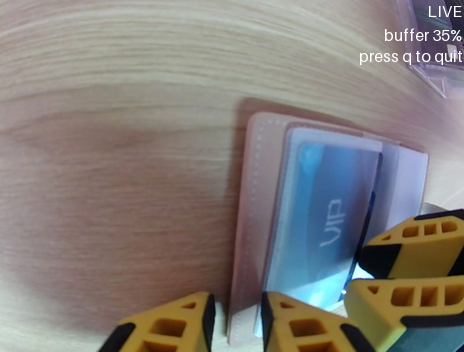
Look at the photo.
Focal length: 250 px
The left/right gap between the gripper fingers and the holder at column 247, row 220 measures 0.1 in right.
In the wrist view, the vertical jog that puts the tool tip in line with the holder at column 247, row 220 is 1.3 in up.
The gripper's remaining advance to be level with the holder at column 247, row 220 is 0.4 in.
